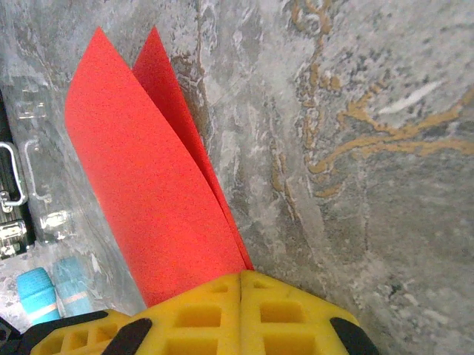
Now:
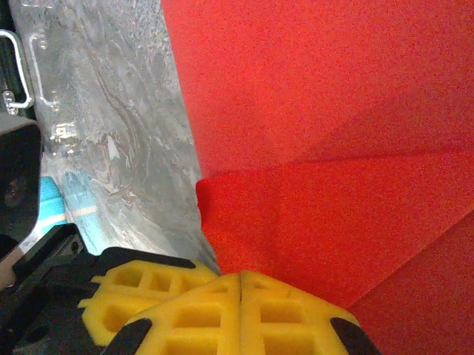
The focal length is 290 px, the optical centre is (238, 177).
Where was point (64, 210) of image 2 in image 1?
[55, 299]
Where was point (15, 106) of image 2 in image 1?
[9, 204]
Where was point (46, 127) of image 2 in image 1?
[38, 219]
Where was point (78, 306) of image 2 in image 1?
out of view
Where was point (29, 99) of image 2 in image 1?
[23, 197]
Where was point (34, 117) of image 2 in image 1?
[28, 213]
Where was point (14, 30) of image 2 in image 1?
[11, 141]
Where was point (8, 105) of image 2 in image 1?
[3, 204]
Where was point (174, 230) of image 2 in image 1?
hidden
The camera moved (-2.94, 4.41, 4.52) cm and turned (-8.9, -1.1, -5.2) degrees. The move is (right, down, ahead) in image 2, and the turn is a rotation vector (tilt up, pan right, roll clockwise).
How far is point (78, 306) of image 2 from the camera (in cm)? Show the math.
Same point in image 1: out of view, so can't triangulate
Depth by eye ~ 9.5 cm
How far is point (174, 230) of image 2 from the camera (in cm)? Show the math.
Same point in image 1: hidden, so can't triangulate
Depth by eye ~ 15.6 cm
